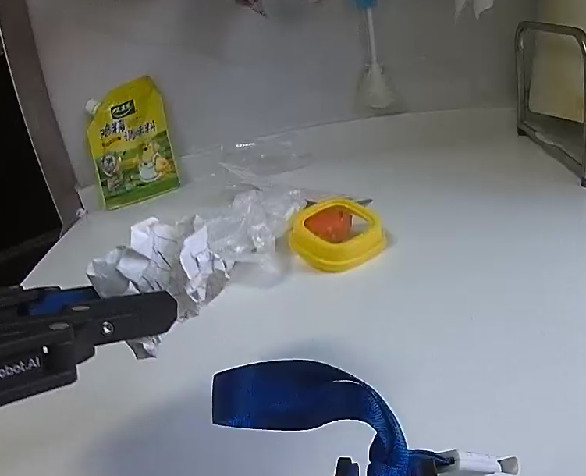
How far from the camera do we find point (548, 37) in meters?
0.473

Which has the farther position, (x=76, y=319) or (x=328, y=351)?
(x=328, y=351)

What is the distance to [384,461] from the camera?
104mm

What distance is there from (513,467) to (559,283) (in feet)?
0.688

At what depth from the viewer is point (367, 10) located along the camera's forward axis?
581 mm

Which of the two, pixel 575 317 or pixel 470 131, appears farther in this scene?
pixel 470 131

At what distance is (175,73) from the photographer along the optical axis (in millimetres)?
644

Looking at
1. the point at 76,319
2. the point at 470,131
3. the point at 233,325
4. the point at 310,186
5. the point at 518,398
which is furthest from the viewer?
the point at 470,131

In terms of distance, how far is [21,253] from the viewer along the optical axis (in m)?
0.662

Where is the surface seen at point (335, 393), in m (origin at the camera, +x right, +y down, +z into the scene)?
(0.012, 0.044, 0.129)

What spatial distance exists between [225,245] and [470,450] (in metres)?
0.252

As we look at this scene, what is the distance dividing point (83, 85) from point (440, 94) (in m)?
0.510

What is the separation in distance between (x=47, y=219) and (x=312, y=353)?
0.548m

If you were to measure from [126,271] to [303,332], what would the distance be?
14.3cm

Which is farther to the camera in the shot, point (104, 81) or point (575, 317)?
point (104, 81)

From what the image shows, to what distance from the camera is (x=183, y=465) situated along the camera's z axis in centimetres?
22.8

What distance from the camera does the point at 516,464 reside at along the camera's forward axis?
125 millimetres

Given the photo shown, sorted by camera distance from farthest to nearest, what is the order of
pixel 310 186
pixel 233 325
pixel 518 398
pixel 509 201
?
pixel 310 186 > pixel 509 201 > pixel 233 325 > pixel 518 398

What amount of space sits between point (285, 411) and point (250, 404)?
0.038ft

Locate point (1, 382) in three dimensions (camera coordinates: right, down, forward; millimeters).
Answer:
(-87, 34, 117)

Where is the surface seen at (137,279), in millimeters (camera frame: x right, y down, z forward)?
(-67, 15, 200)

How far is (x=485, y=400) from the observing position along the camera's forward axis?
0.219 metres

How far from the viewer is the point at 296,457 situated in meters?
0.216
